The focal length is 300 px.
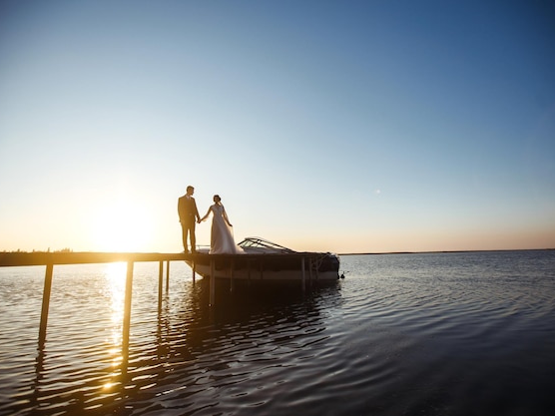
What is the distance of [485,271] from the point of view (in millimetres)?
41296

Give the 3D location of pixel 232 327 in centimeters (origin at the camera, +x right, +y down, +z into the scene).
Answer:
(-168, 448, 1113)

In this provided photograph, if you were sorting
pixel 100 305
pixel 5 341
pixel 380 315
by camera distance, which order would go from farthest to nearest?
pixel 100 305 > pixel 380 315 > pixel 5 341

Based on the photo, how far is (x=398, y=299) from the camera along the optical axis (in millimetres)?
17449

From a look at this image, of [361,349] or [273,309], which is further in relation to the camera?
[273,309]

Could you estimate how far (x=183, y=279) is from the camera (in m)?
41.2

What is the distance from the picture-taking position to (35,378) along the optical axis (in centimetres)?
622

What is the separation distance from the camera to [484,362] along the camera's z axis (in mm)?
6745

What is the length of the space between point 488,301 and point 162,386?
17362 mm

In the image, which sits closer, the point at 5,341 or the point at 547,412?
the point at 547,412

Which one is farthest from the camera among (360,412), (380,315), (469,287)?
(469,287)

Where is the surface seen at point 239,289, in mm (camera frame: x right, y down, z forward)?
(-3224, 6972, 25258)

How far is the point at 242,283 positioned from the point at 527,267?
4610 cm

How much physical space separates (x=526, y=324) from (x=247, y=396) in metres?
11.1

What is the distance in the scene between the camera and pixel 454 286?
2433cm

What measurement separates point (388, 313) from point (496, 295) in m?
10.3

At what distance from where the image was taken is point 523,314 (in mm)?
12539

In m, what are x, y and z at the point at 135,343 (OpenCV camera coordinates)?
(-4.32, 4.15, 9.16)

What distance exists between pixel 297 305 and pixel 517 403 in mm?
11860

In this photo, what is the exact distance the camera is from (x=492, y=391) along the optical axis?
5.23m

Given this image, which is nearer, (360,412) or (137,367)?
(360,412)

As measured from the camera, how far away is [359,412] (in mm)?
4466

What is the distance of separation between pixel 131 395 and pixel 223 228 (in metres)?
11.5
